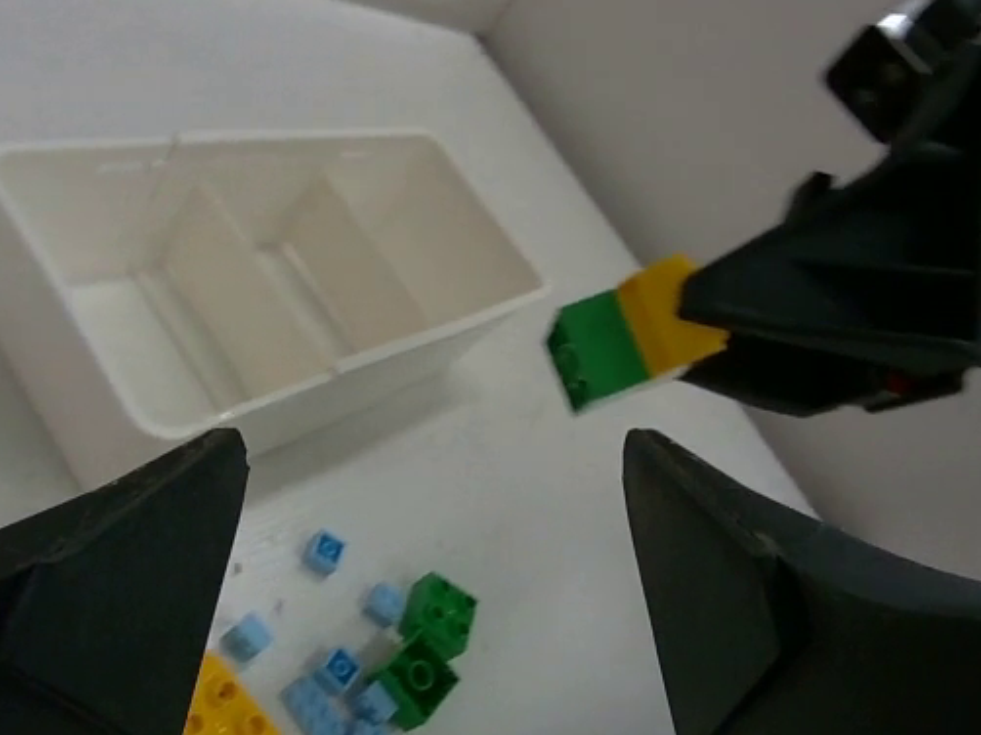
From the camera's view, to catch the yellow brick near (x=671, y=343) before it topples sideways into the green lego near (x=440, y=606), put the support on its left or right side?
Left
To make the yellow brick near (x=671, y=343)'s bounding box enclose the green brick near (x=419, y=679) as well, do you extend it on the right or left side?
Left
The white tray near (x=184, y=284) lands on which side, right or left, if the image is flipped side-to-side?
Right
